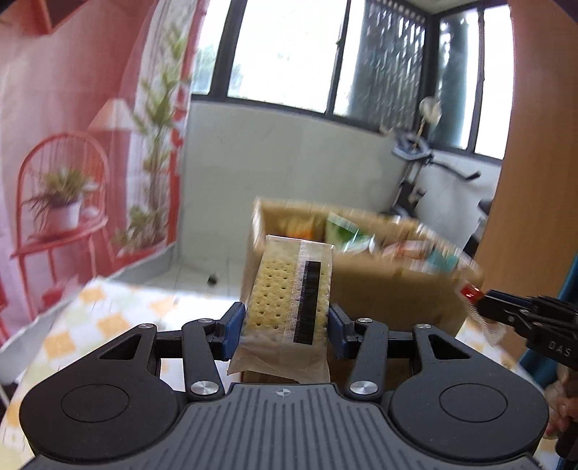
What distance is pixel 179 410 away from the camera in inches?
1.99

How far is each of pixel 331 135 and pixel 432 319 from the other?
151.7cm

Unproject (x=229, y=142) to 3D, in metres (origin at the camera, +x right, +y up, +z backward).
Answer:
(-0.333, 0.575, -1.467)

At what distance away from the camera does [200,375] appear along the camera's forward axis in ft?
0.210

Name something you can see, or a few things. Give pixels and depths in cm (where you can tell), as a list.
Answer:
- wooden panel (534, 180)
- open cardboard box (390, 288): 25.5 cm
- pink printed backdrop (72, 144): 63.6 cm
- yellow-and-white checked cloth (108, 319): 37.7 cm

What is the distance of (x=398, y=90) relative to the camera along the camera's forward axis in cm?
170.3

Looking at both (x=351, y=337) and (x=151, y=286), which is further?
(x=151, y=286)

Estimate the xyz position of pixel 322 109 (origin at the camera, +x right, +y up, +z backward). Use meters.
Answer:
(0.243, 0.912, -1.690)

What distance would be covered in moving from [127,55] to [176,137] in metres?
0.515

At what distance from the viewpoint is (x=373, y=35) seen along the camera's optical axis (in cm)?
151.0

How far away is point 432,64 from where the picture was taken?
157.3cm

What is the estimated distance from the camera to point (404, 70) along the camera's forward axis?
1646 mm

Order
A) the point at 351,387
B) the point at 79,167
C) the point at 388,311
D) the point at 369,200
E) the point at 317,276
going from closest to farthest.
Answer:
the point at 351,387 < the point at 317,276 < the point at 388,311 < the point at 79,167 < the point at 369,200

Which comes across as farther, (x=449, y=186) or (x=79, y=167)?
(x=449, y=186)

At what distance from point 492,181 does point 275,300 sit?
1.388 meters

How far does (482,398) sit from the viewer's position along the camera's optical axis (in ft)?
0.149

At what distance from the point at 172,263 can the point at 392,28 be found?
234.4cm

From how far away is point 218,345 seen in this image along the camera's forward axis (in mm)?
94
